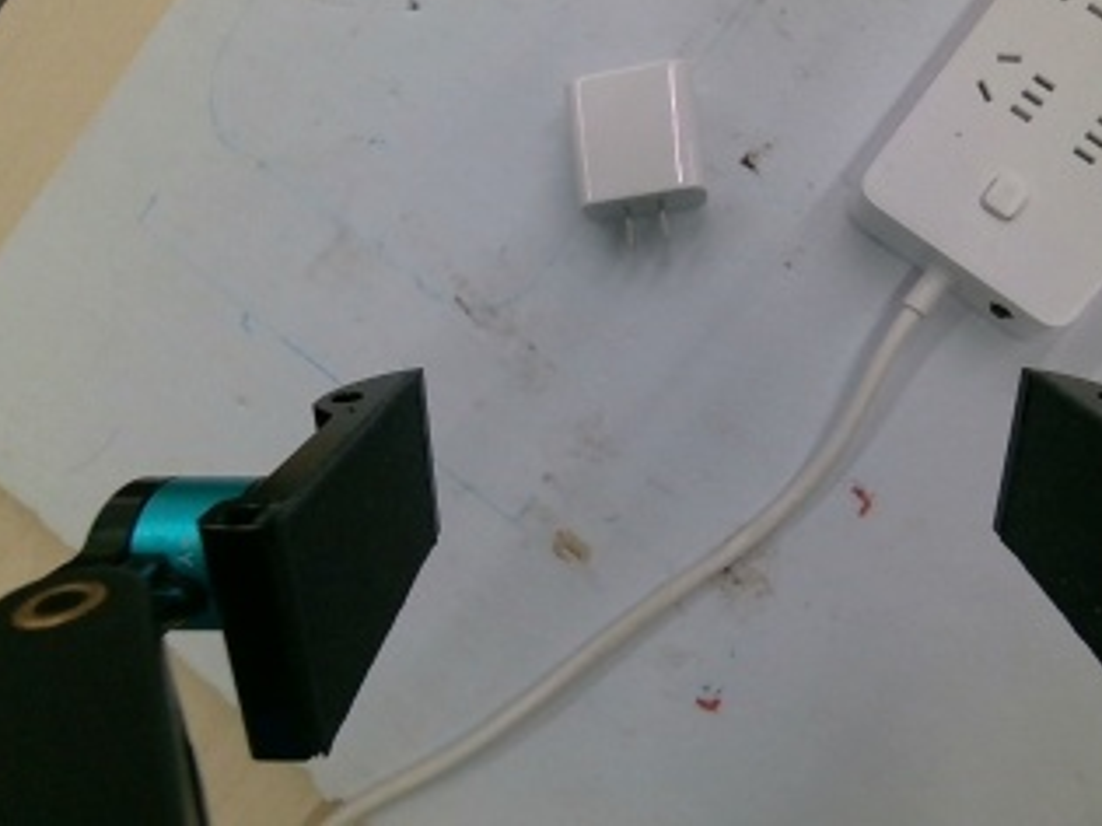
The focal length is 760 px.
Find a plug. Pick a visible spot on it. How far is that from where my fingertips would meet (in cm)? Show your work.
Where the fingertips would meet: pixel (718, 419), depth ≈ 11.2 cm
Plug: pixel (638, 141), depth ≈ 26.9 cm
Ahead = object depth − fingertip depth = 26.9 − 11.2 = 15.7 cm
Right of the fingertips ≈ -1.4 cm
Down from the fingertips ≈ -9.6 cm
Distance = √(ahead² + right² + down²) = √(15.7² + (-1.4)² + (-9.6)²) = 18.5 cm
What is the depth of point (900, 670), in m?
0.281
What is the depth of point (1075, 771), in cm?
27.2
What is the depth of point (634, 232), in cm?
29.9
